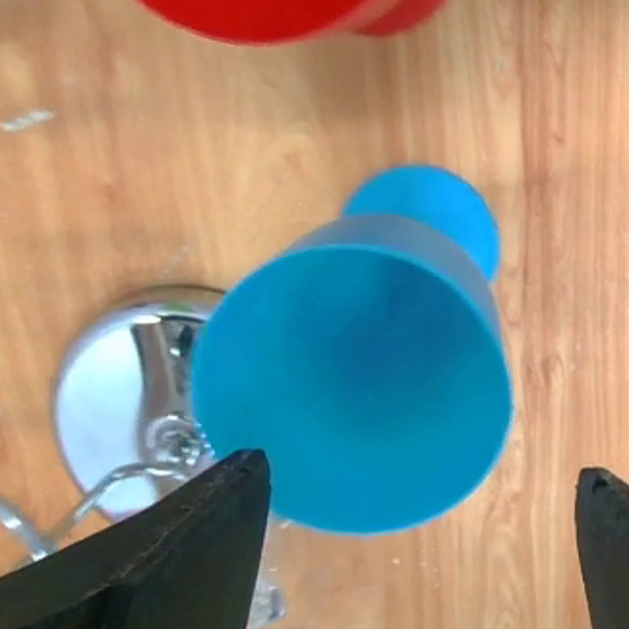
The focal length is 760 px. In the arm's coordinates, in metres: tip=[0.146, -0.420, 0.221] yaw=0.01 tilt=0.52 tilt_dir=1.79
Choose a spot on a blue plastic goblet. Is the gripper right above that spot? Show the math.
Blue plastic goblet: at (353, 372)
Spot straight below the gripper: (480, 256)
Offset right in the picture ≈ -0.035 m
Offset up in the picture ≈ -0.019 m
Picture right, in the arm's axes = (cos(yaw), sin(yaw)) = (cos(0.01), sin(0.01)) = (1.000, 0.010)
Picture up, in the arm's axes = (-sin(yaw), cos(yaw)) = (-0.010, 1.000)
Move = offset right * picture right + offset up * picture up = -0.035 * (1.000, 0.010) + (-0.019) * (-0.010, 1.000) = (-0.035, -0.019) m
Target = tip + move = (0.146, -0.420) + (-0.035, -0.019) = (0.111, -0.439) m
Distance to move = sqrt((-0.035)^2 + (-0.019)^2) = 0.040 m
Lined up (within 0.02 m)? 0.040 >= 0.02, so no
